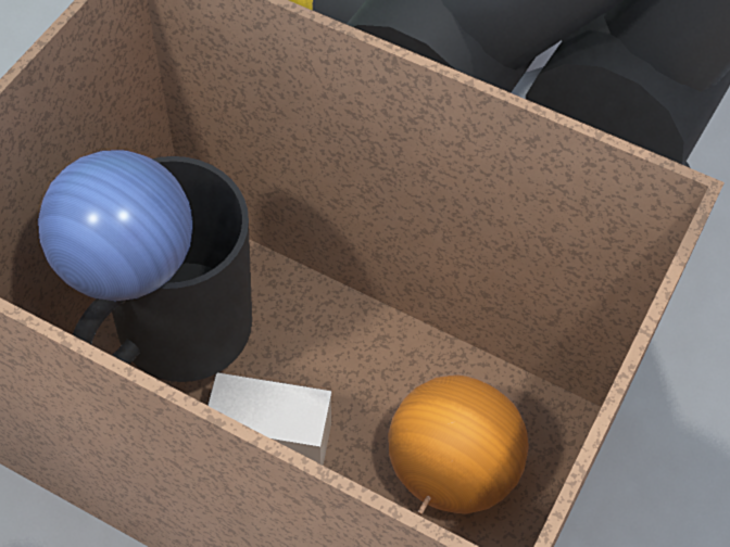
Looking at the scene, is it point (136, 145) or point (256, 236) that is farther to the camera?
point (256, 236)

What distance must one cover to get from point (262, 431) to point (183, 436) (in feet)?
0.535

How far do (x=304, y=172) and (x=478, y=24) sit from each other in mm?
132

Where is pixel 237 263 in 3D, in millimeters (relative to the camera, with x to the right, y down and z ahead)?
(-61, -5, 575)

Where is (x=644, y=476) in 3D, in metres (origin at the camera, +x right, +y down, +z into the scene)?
(0.157, 0.114, 0.674)

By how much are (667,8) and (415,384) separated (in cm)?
25.7

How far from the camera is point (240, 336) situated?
643 mm

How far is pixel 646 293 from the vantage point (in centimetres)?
58.8

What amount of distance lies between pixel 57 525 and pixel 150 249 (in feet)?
0.713

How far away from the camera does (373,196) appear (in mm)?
642

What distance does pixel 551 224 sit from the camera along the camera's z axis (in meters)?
0.583

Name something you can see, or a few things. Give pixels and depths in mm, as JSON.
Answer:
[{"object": "ball", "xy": [115, 225], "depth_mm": 501}]

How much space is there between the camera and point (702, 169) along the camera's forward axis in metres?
0.790

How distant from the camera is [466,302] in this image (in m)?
0.678

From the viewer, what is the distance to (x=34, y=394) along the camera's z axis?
1.742ft

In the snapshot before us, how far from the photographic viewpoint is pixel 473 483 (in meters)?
0.605

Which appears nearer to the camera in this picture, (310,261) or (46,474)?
(46,474)
